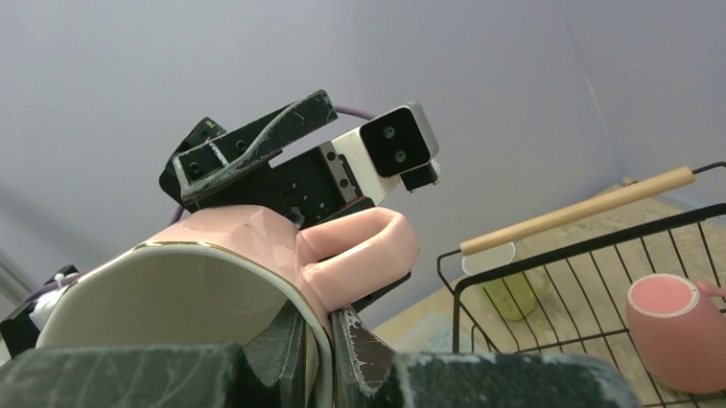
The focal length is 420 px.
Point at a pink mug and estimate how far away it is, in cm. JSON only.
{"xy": [676, 321], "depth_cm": 38.7}
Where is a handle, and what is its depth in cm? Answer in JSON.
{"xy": [670, 180], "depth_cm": 42.9}
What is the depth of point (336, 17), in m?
0.647
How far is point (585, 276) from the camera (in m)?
0.632
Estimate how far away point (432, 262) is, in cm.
80.1
